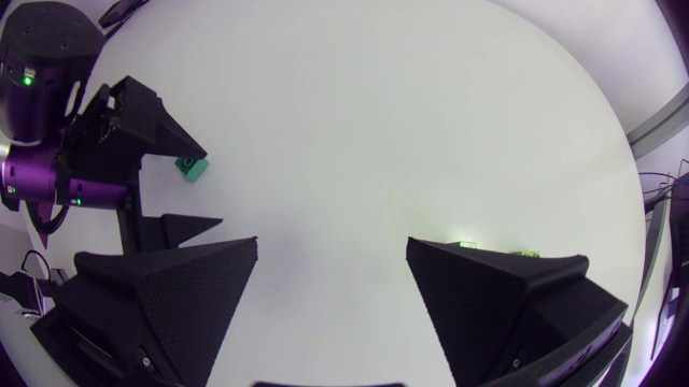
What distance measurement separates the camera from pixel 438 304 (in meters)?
0.08

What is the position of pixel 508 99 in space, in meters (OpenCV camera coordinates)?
(0.251, -0.119, 0.277)

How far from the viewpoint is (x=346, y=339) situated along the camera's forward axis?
207mm

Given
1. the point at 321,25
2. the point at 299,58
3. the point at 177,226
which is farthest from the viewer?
the point at 321,25

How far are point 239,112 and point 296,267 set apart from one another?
0.664 feet

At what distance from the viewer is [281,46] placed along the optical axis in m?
0.32

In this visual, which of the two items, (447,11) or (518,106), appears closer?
(518,106)

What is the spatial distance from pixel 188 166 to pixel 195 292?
233 mm

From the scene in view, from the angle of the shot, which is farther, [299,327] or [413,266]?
[299,327]

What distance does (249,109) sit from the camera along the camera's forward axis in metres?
0.29

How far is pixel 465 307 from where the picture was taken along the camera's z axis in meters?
0.07

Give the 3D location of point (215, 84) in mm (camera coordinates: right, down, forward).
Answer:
(-176, -142, 310)

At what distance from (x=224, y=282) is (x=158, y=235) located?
0.09 m

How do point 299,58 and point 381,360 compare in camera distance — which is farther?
point 299,58

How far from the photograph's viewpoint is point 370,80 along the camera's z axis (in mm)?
293

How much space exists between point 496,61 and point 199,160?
454mm

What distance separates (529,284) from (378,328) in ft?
0.68

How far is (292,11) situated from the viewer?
13.88 inches

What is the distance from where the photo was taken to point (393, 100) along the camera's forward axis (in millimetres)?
281

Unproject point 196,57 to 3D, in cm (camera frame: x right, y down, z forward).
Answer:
(-24.1, -21.5, 33.6)

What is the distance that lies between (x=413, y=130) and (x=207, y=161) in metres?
0.25

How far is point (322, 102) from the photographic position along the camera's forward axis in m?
0.29

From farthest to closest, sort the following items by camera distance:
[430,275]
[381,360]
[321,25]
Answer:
[321,25] → [381,360] → [430,275]
